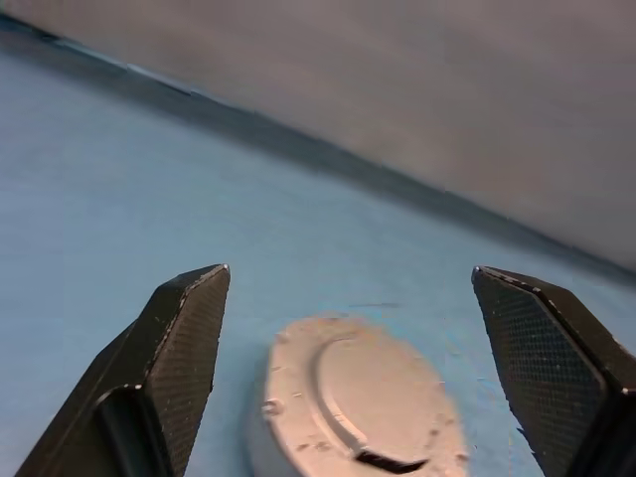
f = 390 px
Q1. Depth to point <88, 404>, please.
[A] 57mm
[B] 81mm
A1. A

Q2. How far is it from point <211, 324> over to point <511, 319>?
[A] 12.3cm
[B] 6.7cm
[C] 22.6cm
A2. B

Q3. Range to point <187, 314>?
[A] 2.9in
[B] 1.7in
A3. A

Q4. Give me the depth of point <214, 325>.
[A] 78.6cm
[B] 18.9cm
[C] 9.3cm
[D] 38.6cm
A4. C

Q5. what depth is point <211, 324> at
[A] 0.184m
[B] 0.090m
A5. B

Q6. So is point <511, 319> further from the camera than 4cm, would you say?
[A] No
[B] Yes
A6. B

